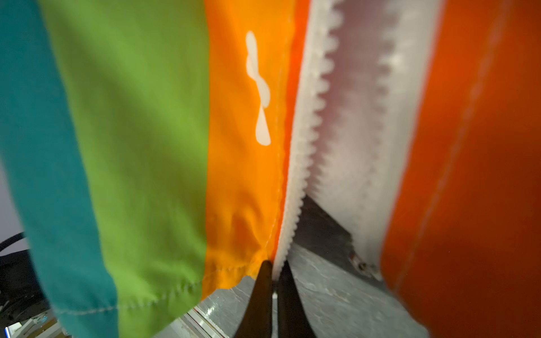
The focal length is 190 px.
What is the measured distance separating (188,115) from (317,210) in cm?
6.9

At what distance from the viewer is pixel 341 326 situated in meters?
0.109

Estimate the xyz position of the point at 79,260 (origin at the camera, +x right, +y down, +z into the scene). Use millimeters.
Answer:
(-62, 29, 61)

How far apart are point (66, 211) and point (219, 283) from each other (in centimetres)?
8.4

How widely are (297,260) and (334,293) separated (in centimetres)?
2.5

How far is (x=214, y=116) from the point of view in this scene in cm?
6.6

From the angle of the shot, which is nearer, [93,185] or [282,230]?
[93,185]

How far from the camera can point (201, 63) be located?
5.9cm

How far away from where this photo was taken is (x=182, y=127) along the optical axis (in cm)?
6.3

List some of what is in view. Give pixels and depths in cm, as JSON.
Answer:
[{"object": "zipper", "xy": [293, 204], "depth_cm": 7.7}]

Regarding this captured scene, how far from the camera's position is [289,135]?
6.7 centimetres

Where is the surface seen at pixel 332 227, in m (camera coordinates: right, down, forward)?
(0.029, 0.029, 0.092)

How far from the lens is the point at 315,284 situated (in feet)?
0.361

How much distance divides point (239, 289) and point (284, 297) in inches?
4.38

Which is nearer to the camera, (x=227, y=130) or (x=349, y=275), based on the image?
(x=227, y=130)

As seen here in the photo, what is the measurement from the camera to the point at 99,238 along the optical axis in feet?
0.199

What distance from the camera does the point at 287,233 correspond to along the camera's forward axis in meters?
0.081

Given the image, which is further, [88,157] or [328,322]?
[328,322]
